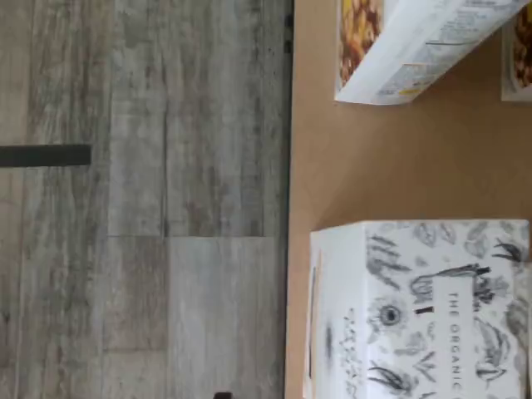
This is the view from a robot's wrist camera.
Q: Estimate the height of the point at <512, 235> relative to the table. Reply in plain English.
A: Relative to the table, the height of the point at <512, 235> is 18.2 cm.
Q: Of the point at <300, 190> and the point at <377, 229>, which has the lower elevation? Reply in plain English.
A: Of the point at <300, 190> and the point at <377, 229>, the point at <300, 190> is lower.
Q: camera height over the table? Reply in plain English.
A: The camera is 36.8 cm above the table.
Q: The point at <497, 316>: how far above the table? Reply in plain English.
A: The point at <497, 316> is 18.6 cm above the table.
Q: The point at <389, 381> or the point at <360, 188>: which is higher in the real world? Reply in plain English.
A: Of the point at <389, 381> and the point at <360, 188>, the point at <389, 381> is higher.
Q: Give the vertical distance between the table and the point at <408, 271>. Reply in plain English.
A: Measured up from the table, the point at <408, 271> is at 18.3 cm.
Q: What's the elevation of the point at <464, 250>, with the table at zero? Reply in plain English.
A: The point at <464, 250> is 18.4 cm above the table.
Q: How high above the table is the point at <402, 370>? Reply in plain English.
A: Relative to the table, the height of the point at <402, 370> is 18.4 cm.
